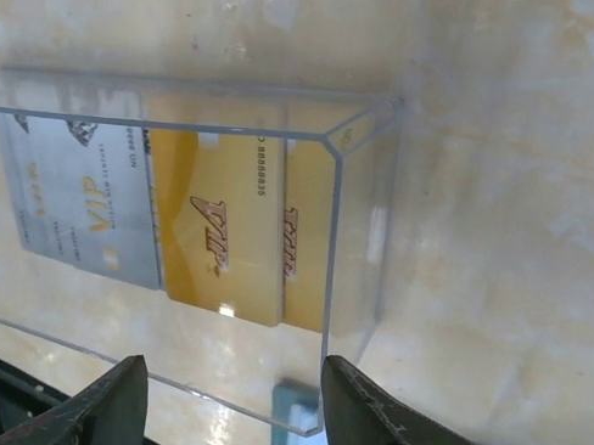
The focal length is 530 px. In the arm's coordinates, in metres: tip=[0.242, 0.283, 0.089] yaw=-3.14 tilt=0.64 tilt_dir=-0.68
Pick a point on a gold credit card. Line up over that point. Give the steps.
Gold credit card: pixel (217, 170)
Where the gripper would land: (320, 282)
Offset right in the picture ≈ -0.044 m
Offset up in the picture ≈ 0.037 m
Picture right, in the arm's axes = (cos(yaw), sin(yaw)) = (cos(-3.14), sin(-3.14)) = (-1.000, -0.002)
Picture up, in the arm's axes = (-sin(yaw), cos(yaw)) = (0.002, -1.000)
Move = offset right · picture right + offset up · picture up = -0.044 · (-1.000, -0.002) + 0.037 · (0.002, -1.000) = (0.044, -0.037) m
New position = tip + move = (0.242, 0.283) + (0.044, -0.037) = (0.286, 0.246) m
Distance to move = √(0.044² + (-0.037)²) = 0.057 m
Already lined up (within 0.02 m)? 0.057 ≥ 0.02, so no
